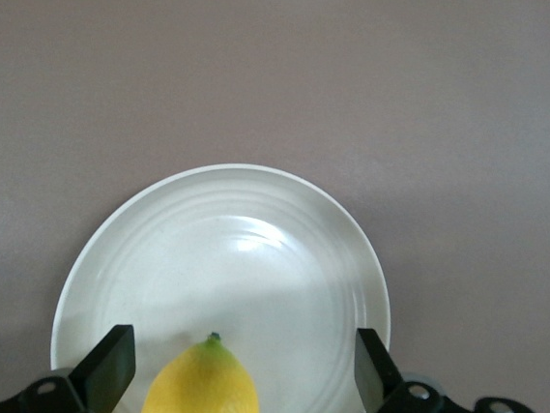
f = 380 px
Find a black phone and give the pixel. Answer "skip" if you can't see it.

skip

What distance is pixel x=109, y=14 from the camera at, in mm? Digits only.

226

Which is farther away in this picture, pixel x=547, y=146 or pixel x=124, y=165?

pixel x=547, y=146

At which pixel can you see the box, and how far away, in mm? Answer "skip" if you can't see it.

skip

